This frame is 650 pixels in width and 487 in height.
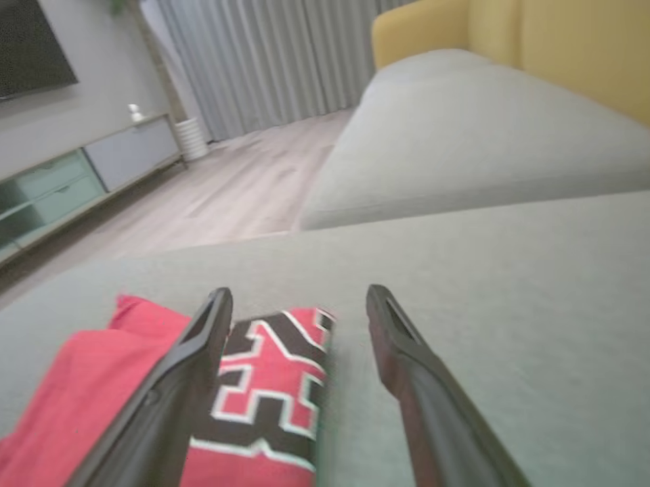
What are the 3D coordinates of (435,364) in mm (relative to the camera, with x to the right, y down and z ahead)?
(25, 28, 77)

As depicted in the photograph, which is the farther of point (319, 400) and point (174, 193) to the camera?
point (174, 193)

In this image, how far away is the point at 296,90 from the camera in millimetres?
3514

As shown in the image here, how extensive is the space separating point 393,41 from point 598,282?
8.513ft

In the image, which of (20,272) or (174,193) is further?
(174,193)

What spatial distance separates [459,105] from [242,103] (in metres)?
3.349

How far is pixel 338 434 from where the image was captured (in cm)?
16.5

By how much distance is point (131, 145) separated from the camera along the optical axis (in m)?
2.359

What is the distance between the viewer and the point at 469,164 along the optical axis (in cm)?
52.4

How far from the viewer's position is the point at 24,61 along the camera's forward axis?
1.926 m

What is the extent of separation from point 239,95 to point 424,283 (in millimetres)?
3872

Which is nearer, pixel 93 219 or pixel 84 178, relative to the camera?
pixel 84 178

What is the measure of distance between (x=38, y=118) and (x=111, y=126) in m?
0.571

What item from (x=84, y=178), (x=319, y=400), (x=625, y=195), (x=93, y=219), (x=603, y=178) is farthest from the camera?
(x=93, y=219)

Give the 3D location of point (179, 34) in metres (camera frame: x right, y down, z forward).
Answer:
(-1.482, -2.130, 3.397)

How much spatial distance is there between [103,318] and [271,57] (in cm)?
363.3

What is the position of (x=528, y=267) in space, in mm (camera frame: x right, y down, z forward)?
(144, 18, 248)

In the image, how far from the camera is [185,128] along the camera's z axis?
307.6 cm

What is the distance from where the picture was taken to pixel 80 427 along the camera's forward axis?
0.544 feet

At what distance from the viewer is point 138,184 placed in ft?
9.182

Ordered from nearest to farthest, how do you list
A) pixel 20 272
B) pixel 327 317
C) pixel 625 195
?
pixel 327 317, pixel 625 195, pixel 20 272

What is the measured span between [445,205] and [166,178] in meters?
2.903

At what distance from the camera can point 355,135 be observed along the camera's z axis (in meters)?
0.843
